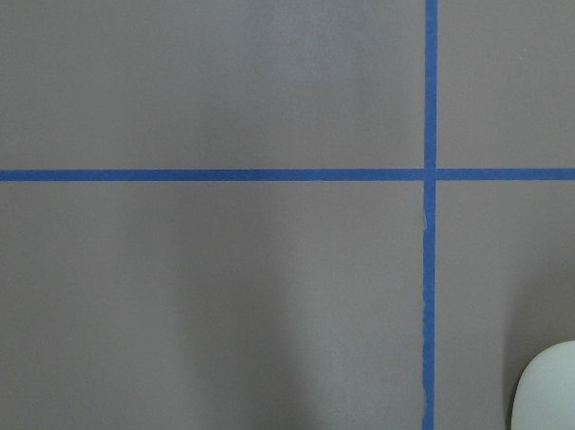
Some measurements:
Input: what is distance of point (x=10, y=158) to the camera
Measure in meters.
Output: 0.389 meters
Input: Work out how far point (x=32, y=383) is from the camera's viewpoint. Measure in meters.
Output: 0.392 meters
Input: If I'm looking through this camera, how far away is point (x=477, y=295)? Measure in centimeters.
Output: 37.1 centimeters
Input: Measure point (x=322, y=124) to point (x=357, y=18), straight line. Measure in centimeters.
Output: 9.5 centimeters
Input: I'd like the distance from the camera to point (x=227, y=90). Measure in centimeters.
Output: 37.8 centimeters
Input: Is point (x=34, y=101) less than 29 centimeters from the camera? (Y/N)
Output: N
